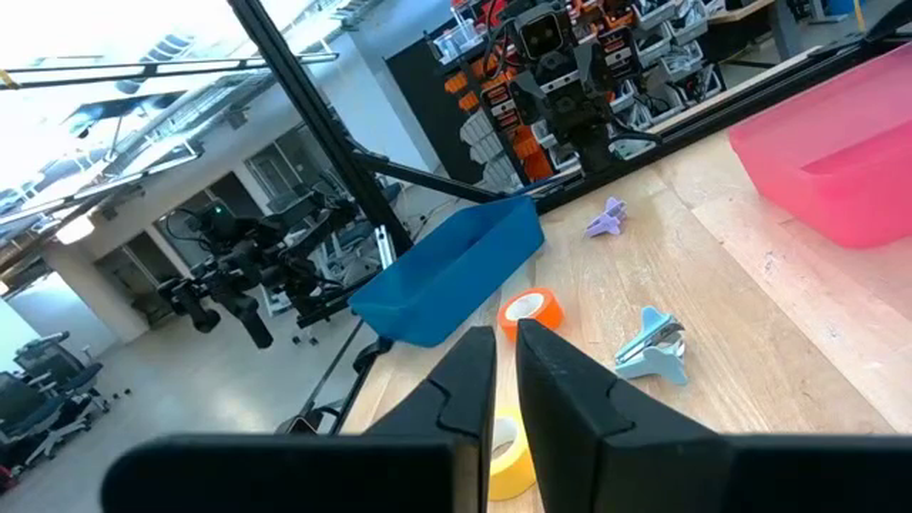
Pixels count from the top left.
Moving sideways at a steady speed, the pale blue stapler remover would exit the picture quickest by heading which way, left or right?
right

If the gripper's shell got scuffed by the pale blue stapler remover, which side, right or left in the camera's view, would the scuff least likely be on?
left

